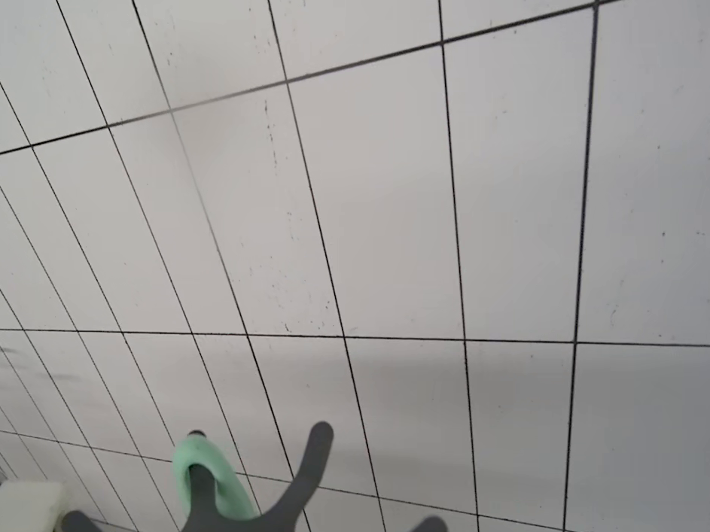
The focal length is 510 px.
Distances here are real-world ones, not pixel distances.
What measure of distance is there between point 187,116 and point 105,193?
0.322 ft

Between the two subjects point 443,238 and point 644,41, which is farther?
point 443,238

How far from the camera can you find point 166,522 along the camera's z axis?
1.880ft

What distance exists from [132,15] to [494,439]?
0.34m

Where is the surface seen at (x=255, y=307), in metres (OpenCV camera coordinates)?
(-0.076, 0.029, 0.365)

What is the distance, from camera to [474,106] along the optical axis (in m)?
0.27

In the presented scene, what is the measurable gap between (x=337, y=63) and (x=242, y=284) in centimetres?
15.5

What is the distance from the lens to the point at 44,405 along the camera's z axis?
52.3 cm

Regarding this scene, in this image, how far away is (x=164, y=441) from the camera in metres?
0.48

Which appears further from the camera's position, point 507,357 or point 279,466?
point 279,466

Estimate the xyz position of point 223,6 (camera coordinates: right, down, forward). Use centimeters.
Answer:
(-7.1, -12.4, 26.8)

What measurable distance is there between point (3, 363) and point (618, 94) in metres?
0.59

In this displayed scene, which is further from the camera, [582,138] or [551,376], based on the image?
[551,376]

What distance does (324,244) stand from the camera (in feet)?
1.06

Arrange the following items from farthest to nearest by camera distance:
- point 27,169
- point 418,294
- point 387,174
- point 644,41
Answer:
point 27,169, point 418,294, point 387,174, point 644,41

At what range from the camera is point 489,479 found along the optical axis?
38.8 centimetres

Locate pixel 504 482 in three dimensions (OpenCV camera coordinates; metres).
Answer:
(0.105, 0.150, 0.385)

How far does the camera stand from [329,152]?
0.29 meters

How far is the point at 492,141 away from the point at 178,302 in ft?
0.81

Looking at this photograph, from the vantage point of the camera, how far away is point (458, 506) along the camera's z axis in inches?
16.19

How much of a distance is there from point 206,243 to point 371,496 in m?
0.25

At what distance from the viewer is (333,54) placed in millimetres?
269

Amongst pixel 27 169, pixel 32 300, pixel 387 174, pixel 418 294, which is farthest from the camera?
pixel 32 300
